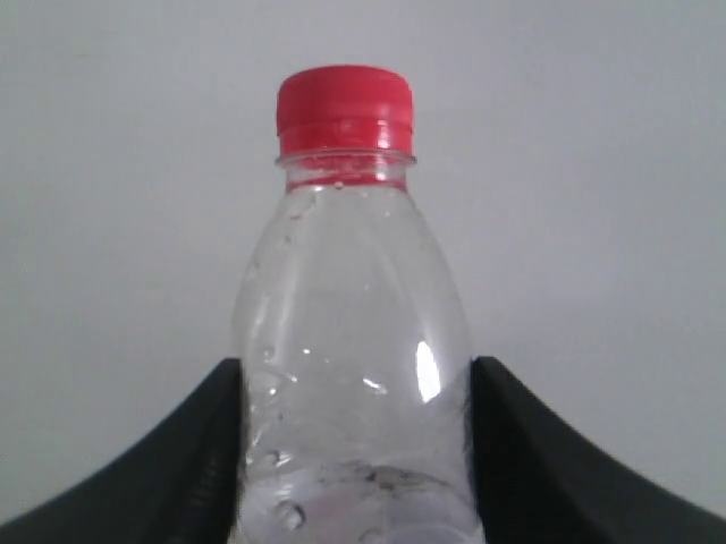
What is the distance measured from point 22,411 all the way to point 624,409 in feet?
0.847

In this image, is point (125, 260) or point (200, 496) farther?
point (125, 260)

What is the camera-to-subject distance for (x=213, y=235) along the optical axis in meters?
0.225

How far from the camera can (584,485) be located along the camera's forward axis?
73mm

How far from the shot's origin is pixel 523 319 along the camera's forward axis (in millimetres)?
210

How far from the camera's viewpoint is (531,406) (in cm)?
9.6

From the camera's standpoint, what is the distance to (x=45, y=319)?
0.794 feet

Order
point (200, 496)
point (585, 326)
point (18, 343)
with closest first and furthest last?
1. point (200, 496)
2. point (585, 326)
3. point (18, 343)

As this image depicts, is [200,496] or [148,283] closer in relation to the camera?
[200,496]

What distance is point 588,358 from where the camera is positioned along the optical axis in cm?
20.8

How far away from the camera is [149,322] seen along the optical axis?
0.234 meters

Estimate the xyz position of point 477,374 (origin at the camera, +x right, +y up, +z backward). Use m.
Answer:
(0.023, -0.025, -0.111)

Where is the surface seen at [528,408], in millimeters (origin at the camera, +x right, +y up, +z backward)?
(28, -27, -95)

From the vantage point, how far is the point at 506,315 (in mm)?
210

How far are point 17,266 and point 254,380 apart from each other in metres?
0.183

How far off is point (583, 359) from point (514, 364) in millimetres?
25

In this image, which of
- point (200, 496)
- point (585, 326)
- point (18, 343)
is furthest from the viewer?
point (18, 343)

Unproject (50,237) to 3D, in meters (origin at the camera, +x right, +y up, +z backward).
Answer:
(-0.129, 0.005, -0.234)

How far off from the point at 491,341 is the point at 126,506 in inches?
6.50

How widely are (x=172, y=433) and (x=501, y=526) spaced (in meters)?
0.058

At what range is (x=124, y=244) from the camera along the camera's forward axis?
0.753ft

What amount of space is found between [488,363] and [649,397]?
0.125m
